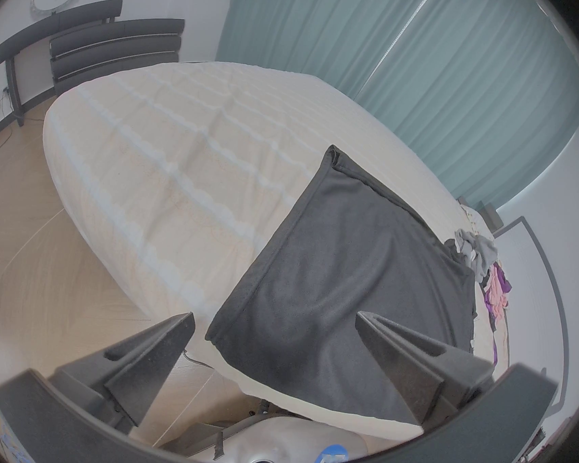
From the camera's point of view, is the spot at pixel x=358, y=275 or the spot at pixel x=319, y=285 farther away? The spot at pixel x=358, y=275.
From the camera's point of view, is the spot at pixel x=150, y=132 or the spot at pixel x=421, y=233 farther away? The spot at pixel x=421, y=233.
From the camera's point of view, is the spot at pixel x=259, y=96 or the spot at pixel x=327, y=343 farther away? The spot at pixel x=259, y=96.
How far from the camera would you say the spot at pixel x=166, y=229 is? 13.3 cm.
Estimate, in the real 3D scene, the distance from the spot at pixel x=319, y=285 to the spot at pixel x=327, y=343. 5.7 cm.
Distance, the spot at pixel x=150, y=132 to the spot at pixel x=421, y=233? 53.1 cm.
